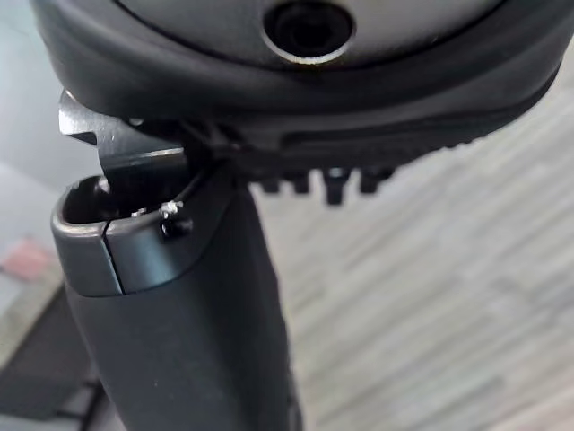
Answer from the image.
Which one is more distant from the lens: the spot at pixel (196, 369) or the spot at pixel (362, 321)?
the spot at pixel (362, 321)

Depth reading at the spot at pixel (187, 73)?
1.9 inches

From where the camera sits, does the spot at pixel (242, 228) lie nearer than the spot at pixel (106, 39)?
no

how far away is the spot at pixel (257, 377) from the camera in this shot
2.9 inches

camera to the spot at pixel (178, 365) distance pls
2.4 inches

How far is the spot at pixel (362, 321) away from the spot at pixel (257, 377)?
33.1 inches

